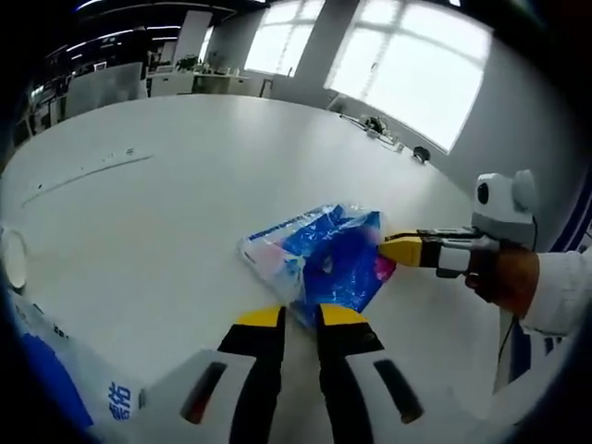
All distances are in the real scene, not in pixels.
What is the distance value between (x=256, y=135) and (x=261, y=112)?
259mm

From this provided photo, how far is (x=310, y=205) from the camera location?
0.24 meters

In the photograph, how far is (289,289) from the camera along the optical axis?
12.8cm

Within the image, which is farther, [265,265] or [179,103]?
[179,103]

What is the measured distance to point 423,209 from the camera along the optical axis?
0.38m

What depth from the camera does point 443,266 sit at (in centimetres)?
14.8

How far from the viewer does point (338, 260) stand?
162 mm

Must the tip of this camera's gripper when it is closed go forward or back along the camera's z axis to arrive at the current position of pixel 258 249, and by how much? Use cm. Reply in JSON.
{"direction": "forward", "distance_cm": 2.8}

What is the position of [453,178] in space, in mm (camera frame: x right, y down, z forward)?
(1483, -401, 1438)

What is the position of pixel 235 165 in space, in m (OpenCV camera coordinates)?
(-0.093, -0.076, 0.257)

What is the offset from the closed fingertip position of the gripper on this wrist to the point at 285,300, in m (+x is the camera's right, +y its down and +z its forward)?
(-0.009, 0.007, 0.007)

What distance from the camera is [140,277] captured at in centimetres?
10.3

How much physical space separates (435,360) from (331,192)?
0.26 meters

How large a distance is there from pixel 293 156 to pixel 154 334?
0.33 metres

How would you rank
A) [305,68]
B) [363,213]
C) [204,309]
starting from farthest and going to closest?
1. [305,68]
2. [363,213]
3. [204,309]

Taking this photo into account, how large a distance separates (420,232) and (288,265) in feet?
0.51

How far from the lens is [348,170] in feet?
1.25

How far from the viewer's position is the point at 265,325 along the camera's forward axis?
0.09 metres

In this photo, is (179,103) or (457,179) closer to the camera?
(179,103)

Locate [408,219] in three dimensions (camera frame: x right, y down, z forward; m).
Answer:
(0.190, 0.001, 0.309)

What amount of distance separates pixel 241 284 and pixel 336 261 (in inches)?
3.11

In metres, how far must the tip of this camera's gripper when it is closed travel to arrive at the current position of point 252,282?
0.04

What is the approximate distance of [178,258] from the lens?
0.424 feet

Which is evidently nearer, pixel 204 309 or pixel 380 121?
pixel 204 309

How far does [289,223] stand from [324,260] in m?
0.06

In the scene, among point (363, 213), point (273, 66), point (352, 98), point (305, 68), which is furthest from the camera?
point (273, 66)

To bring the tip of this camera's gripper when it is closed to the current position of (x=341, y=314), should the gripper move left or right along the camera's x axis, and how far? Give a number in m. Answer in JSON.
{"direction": "right", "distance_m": 0.025}
